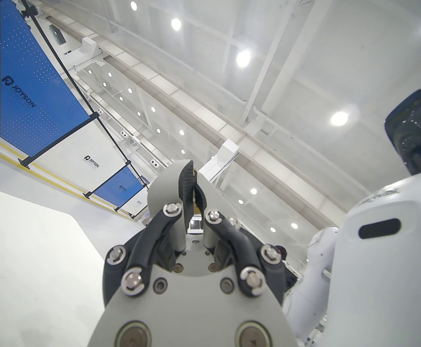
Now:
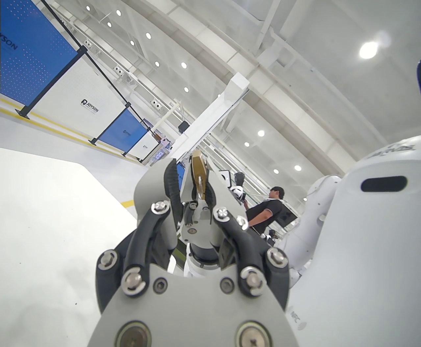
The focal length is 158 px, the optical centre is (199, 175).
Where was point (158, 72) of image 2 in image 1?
[159, 137]
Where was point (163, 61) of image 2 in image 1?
[164, 129]
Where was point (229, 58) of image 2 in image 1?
[220, 128]
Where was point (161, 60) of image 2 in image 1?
[162, 128]
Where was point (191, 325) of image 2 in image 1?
on the gripper
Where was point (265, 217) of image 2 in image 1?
hidden
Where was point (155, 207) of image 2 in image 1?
moved
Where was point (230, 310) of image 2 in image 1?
on the gripper
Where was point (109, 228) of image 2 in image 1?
[88, 290]
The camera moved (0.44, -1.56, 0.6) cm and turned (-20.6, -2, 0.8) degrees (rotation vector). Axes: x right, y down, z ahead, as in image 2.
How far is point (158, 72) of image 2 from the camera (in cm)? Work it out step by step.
In image 1: (159, 137)
Lens distortion: small
With the camera's turn undone = (159, 137) rotated by (20.6, 2, -0.8) degrees = (157, 69)
Disparity in y = 69 - 72 = -3 px, too small to triangulate
Estimated depth ≈ 721.7 cm
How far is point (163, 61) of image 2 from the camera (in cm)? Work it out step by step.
In image 1: (164, 129)
Lens distortion: small
With the camera's turn undone = (164, 129) rotated by (20.6, 2, -0.8) degrees = (162, 58)
Disparity in y = 58 - 61 = -3 px, too small to triangulate
Estimated depth ≈ 695.6 cm
